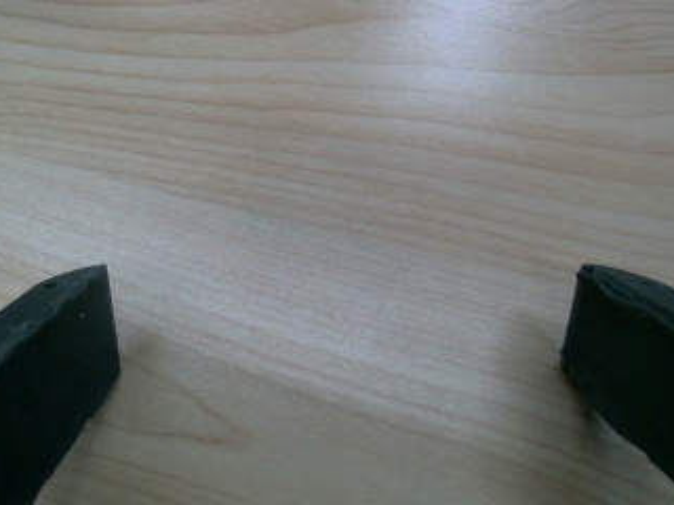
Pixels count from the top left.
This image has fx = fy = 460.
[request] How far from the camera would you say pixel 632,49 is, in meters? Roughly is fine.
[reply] Around 0.14 m.
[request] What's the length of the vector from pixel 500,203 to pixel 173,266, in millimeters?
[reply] Around 80 mm.
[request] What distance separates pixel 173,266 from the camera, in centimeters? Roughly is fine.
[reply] Around 10 cm.
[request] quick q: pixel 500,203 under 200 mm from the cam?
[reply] Yes.
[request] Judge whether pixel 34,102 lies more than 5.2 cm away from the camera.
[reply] Yes.
